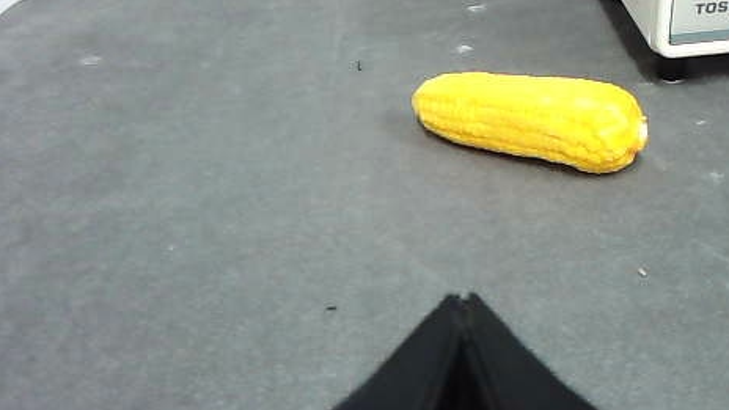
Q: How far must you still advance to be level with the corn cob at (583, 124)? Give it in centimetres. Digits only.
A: 22.5
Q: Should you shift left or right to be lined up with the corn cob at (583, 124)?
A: right
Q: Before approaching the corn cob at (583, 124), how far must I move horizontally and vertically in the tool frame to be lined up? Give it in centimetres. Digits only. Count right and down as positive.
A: [5.8, 2.7]
